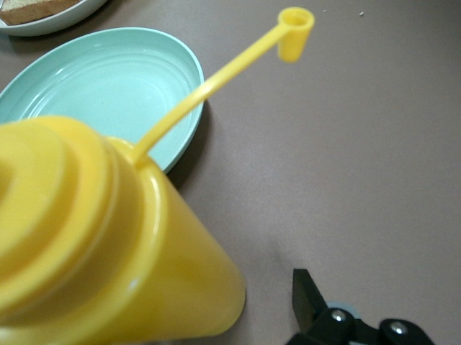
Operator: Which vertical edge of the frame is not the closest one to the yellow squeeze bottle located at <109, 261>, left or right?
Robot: right
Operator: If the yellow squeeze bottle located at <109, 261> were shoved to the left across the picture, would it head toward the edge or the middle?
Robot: the edge
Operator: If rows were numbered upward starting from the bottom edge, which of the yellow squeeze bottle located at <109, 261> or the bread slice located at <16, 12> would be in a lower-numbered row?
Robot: the yellow squeeze bottle
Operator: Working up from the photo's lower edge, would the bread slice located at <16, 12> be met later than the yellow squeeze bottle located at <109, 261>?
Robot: yes
